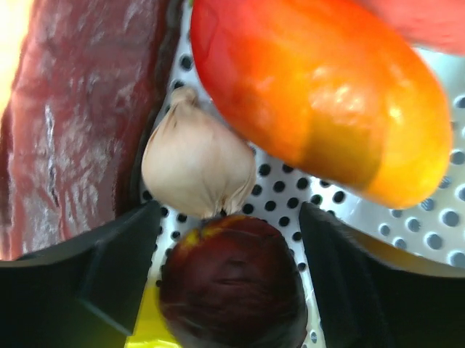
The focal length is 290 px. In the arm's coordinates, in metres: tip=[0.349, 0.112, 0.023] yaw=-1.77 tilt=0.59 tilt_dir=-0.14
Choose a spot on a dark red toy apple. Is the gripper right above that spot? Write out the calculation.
Dark red toy apple: pixel (231, 289)
Where the gripper would land: (228, 207)
Gap right in the picture ≈ 0.004 m
Gap up in the picture ≈ -0.014 m
Picture right, in the arm's axes = (cos(yaw), sin(yaw)) = (cos(-1.77), sin(-1.77)) = (-0.198, -0.980)
Picture up, in the arm's axes = (-sin(yaw), cos(yaw)) = (0.980, -0.198)
Move = gap right × picture right + gap up × picture up = 0.004 × (-0.198, -0.980) + (-0.014) × (0.980, -0.198) = (-0.015, -0.001) m
New position = tip + move = (0.349, 0.112) + (-0.015, -0.001) = (0.334, 0.111) m
Distance to move = √((-0.015)² + (-0.001)²) = 0.015 m
Lined up (within 0.02 m)? 0.015 < 0.02, so yes
